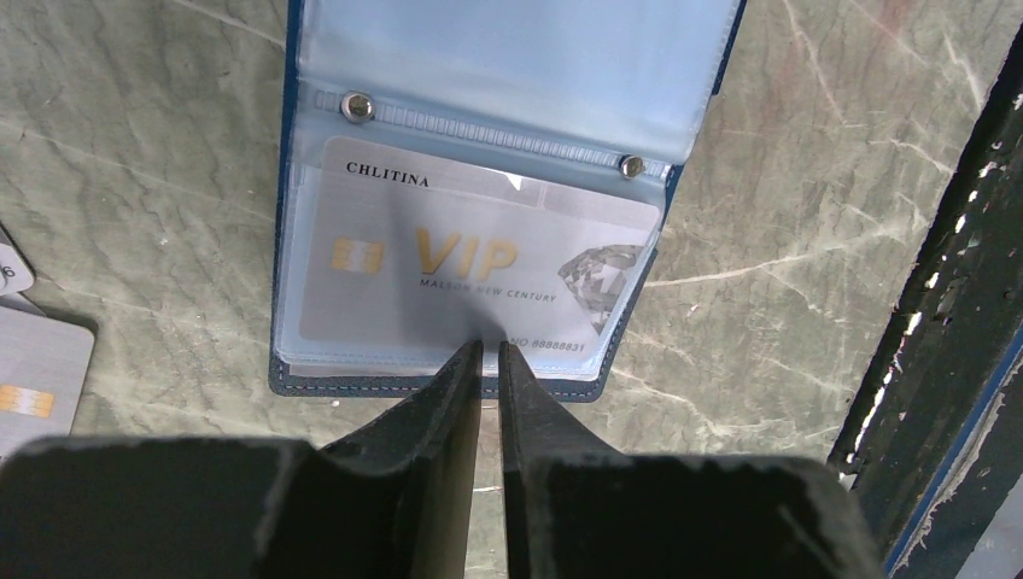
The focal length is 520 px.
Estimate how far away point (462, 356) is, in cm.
12.7
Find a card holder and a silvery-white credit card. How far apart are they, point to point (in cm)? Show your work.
Card holder: pixel (438, 95), depth ≈ 11.5 cm
Silvery-white credit card: pixel (460, 252), depth ≈ 13.2 cm
Offset across the image ≈ 3.3 cm
Depth offset = 13.2 - 11.5 = 1.7 cm
Straight-line distance = √(offset across the image² + depth offset²) = √(3.3² + 1.7²) = 3.7 cm
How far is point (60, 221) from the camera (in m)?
0.119
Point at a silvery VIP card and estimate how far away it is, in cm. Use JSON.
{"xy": [44, 344], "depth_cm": 12.7}
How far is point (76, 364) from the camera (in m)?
0.131
